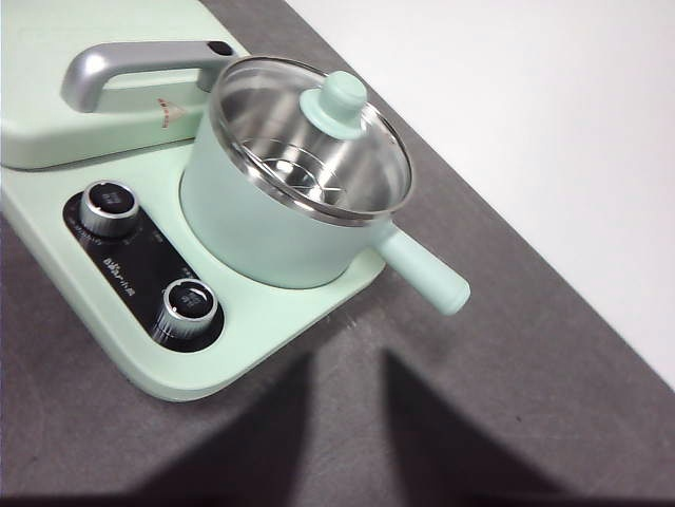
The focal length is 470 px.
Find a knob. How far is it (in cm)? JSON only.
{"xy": [109, 205], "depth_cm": 30.3}
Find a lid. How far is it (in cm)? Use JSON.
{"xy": [317, 148], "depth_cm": 39.1}
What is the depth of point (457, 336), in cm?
50.8
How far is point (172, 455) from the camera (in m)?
0.30
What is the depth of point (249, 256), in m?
0.33
